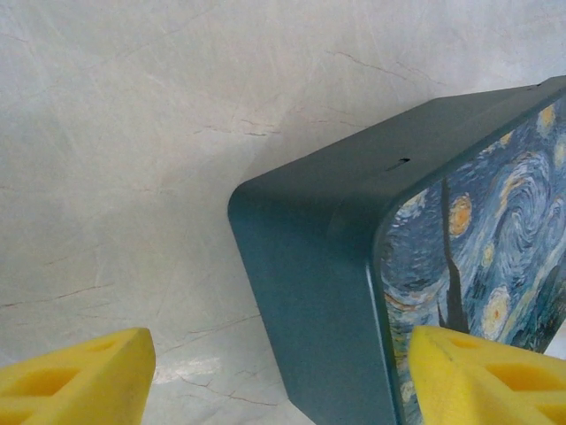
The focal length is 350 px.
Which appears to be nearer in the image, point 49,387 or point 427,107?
point 49,387

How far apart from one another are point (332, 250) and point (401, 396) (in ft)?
0.157

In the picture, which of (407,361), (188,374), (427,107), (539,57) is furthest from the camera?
(539,57)

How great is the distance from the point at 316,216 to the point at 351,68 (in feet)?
0.348

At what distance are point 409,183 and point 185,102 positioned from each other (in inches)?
3.22

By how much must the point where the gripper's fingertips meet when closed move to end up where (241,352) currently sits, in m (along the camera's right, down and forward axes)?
(-0.017, 0.026, 0.061)

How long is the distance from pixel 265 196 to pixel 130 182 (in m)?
0.046

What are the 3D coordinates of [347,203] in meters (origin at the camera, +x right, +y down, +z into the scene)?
(0.018, -0.003, 0.089)

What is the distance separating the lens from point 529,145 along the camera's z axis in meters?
0.122

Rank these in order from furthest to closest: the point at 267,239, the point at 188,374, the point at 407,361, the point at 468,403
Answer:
the point at 188,374
the point at 267,239
the point at 407,361
the point at 468,403

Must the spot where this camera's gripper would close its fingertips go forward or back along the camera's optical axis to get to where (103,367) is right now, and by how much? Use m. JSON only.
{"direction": "back", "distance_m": 0.024}

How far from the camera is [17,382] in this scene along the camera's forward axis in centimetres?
6.5

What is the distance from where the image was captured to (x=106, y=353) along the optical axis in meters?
0.074

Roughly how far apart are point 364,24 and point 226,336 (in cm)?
16.1

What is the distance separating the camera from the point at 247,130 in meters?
0.139

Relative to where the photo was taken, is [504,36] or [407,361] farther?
[504,36]

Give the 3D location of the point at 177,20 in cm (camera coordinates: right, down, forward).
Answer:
(-3.4, -6.6, 11.7)

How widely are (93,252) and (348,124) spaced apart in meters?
0.126

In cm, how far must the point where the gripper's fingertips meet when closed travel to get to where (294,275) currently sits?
2.6

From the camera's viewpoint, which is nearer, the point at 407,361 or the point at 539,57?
the point at 407,361

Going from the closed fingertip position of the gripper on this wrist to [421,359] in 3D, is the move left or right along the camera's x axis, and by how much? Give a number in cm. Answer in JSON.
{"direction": "right", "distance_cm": 3.5}

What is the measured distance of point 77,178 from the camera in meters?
0.106

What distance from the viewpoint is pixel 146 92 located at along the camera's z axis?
0.115 metres

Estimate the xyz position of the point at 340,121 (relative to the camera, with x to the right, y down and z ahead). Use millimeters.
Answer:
(30, -45, 169)

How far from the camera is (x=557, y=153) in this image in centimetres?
14.1

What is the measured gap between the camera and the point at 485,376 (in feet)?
0.210

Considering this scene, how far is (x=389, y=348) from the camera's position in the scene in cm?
9.2
